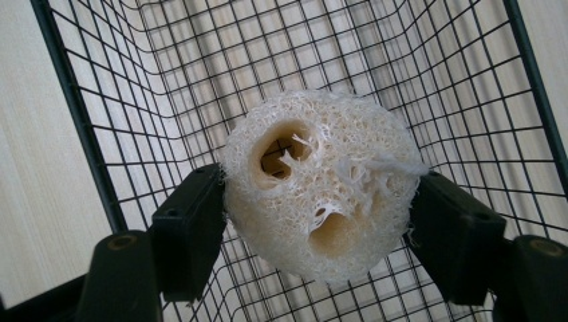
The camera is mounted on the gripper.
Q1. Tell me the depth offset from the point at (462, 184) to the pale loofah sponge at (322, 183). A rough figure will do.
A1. around -10 cm

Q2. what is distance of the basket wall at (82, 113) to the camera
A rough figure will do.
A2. around 9 cm

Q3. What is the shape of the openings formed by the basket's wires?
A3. They are mostly four-sided, like small squares or rectangles.

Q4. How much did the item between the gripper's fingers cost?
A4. The photo can't show what it cost, so I can't tell.

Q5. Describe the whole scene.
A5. A pale, fibrous loofah sponge with holes in its end sits between two black gripper fingers. Below and around it is a dark wire mesh basket, which rests on a light wood-look surface.

